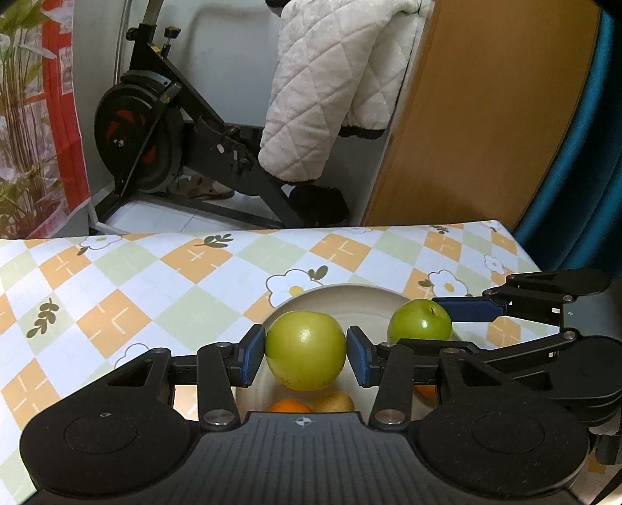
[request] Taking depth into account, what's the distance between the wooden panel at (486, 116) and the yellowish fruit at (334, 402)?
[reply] 488 millimeters.
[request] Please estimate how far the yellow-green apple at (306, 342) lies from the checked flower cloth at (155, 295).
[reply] 170 millimeters.
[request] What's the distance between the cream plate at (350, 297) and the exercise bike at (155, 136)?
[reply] 951 millimeters.
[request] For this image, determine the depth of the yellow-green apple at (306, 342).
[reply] 141 millimeters.
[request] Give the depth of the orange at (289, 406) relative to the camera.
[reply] 162 millimeters.
